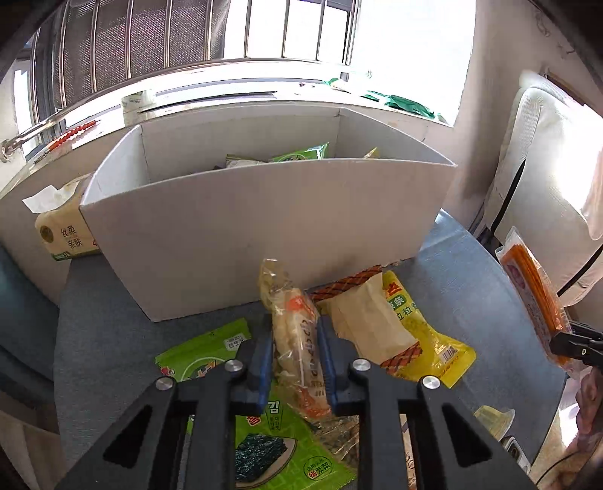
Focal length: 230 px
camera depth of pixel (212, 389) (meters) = 0.06
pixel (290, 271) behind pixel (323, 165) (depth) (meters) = 0.06
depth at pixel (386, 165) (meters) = 0.13
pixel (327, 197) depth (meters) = 0.14
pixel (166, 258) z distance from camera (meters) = 0.12
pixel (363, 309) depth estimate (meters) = 0.16
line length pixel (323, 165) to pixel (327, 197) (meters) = 0.02
